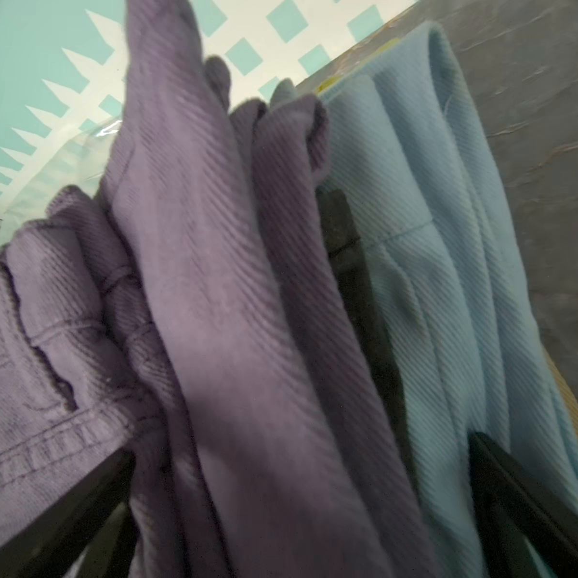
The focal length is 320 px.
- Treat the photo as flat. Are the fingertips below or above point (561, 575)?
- Above.
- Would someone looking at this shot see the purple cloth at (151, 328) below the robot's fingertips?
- No.
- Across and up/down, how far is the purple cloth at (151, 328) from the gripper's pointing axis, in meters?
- Left: 0.049 meters; up: 0.031 meters.
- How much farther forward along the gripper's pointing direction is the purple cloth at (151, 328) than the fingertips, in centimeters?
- 2.0 centimeters.
